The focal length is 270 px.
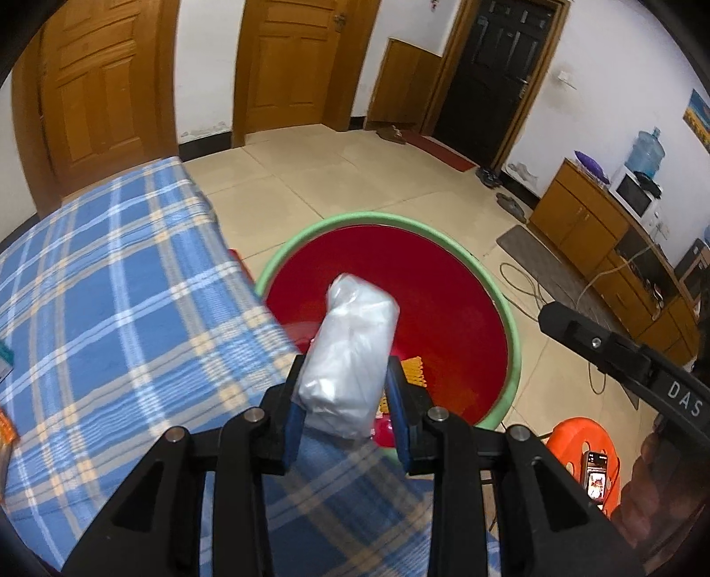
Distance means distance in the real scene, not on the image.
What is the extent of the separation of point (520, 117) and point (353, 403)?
99.62 inches

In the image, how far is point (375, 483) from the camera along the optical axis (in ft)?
0.379

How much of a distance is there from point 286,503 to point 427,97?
2934 mm

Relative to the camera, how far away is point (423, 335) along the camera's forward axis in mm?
380

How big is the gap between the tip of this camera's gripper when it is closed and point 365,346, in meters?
0.027

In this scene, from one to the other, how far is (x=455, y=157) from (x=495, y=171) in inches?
14.98

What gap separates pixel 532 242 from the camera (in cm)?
145.7

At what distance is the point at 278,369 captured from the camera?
0.480 feet

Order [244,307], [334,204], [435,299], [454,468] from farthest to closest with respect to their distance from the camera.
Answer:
[334,204]
[435,299]
[244,307]
[454,468]

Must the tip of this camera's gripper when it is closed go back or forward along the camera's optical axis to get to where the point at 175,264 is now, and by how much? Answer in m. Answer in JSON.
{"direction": "forward", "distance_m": 0.044}

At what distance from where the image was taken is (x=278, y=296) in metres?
0.254

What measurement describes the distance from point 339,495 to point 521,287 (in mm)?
1329

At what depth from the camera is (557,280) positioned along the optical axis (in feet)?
4.143

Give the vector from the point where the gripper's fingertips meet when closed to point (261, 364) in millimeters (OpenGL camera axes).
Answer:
(-51, -6, -15)

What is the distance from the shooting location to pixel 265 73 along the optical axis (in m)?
1.320

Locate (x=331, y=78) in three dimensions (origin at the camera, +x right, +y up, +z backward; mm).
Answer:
(-164, 1692, -1657)

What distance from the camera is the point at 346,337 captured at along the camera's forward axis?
0.107 metres

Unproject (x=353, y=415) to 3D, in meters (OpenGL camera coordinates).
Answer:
(0.000, -0.044, -0.091)

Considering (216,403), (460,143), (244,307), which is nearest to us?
(216,403)

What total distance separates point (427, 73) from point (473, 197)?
1.379 metres

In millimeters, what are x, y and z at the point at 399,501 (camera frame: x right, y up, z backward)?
(25, -108, -110)

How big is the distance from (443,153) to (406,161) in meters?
0.613

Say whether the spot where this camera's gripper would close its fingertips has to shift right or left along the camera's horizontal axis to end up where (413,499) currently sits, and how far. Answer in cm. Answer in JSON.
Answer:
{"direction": "right", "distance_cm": 3.3}

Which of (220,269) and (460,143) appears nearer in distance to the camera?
(220,269)

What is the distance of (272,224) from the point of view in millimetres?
1059

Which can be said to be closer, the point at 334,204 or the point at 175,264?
the point at 175,264

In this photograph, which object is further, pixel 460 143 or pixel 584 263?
pixel 460 143
